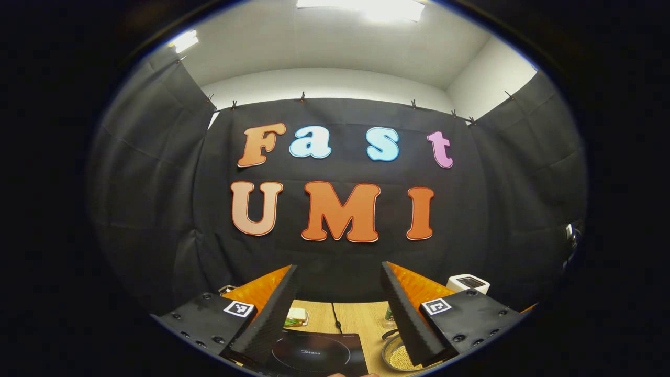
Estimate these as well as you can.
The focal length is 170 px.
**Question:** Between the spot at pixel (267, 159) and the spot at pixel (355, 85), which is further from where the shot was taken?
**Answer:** That's the spot at pixel (355, 85).

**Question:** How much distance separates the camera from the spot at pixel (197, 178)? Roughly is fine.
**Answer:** 78 centimeters from the camera.

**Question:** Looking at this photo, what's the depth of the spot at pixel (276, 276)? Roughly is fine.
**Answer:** Looks like 12 centimeters.

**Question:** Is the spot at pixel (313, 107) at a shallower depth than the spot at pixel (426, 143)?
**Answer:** No

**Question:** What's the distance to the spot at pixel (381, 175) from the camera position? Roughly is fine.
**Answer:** Maybe 84 centimeters.

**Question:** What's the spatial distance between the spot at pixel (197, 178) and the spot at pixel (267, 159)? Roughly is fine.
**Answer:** I get 49 centimeters.

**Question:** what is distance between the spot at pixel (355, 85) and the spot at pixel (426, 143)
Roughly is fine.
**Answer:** I'd say 169 centimeters.

